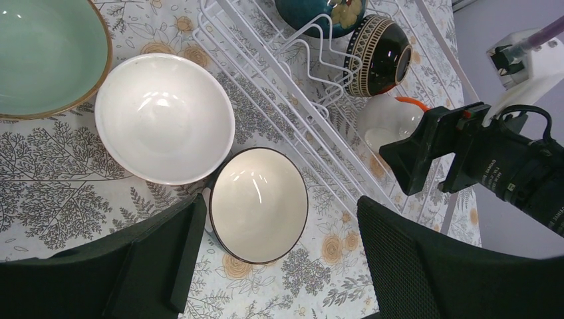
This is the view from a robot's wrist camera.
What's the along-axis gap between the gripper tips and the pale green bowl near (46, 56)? About 14.7 cm.
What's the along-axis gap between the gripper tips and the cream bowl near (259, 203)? About 10.4 cm.
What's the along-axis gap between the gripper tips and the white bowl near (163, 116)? About 13.9 cm.
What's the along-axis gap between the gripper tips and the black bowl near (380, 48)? About 25.6 cm.
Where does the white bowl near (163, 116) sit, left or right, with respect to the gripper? That's left.
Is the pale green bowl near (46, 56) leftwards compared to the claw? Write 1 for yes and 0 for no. 1
